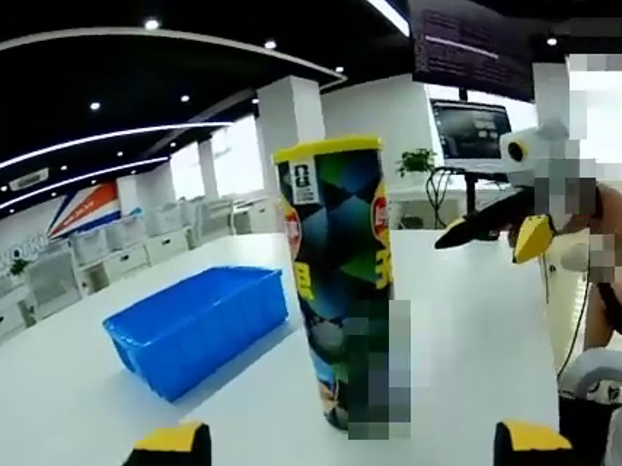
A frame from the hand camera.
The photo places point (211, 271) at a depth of 0.504 metres.
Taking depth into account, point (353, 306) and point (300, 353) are 0.182 metres apart.
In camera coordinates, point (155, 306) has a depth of 0.411 metres.
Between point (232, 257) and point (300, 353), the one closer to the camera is point (300, 353).
